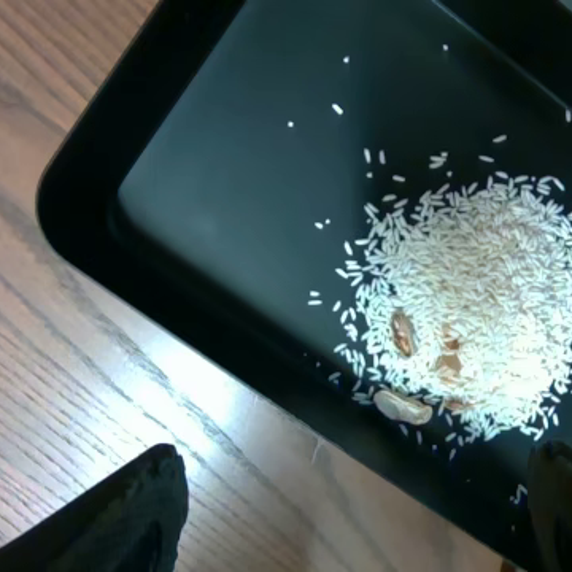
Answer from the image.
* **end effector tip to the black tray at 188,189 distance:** 16.9 cm.
